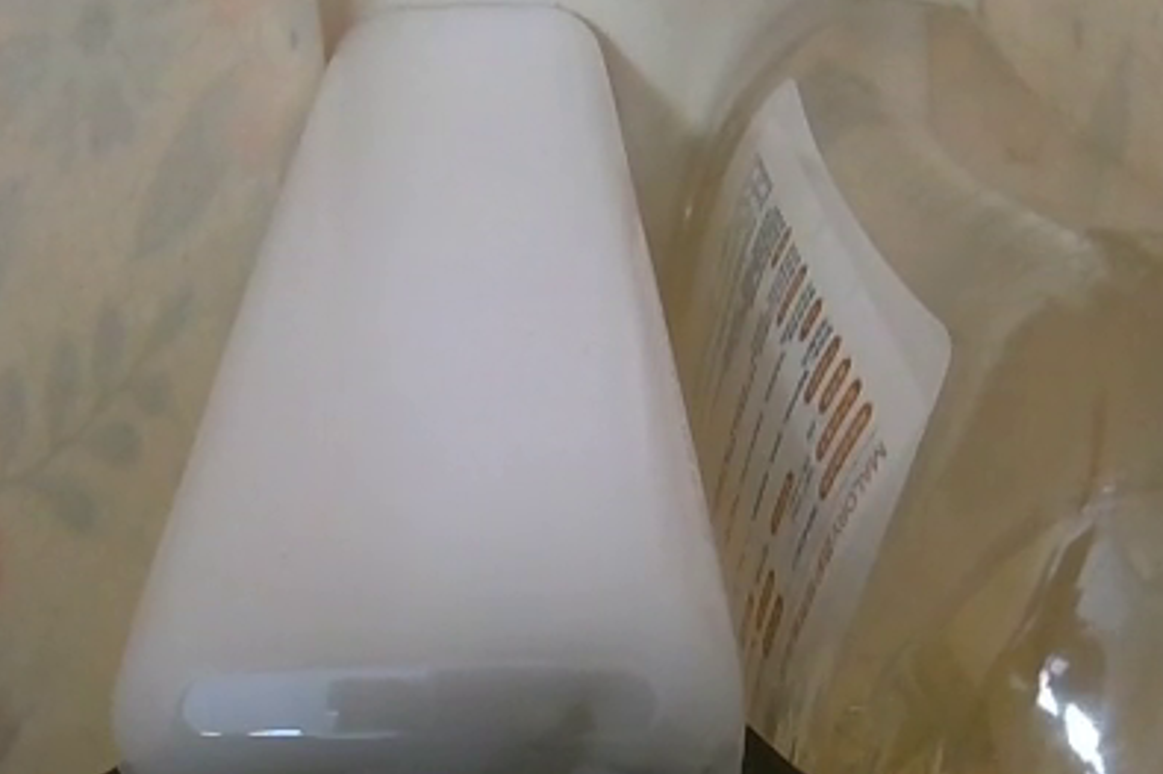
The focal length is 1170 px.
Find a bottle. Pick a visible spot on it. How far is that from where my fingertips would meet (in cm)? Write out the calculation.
Where the fingertips would meet: at (468, 694), depth ≈ 14.9 cm
Bottle: at (434, 719), depth ≈ 8.1 cm
Forward = object depth - fingertip depth = 8.1 - 14.9 = -6.8 cm
Right of the fingertips ≈ 0.0 cm
Down from the fingertips ≈ -0.7 cm
Straight-line distance = √(forward² + right² + down²) = √((-6.8)² + 0.0² + (-0.7)²) = 6.8 cm
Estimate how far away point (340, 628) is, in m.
0.085
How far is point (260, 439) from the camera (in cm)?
10.3
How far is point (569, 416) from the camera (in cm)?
10.4
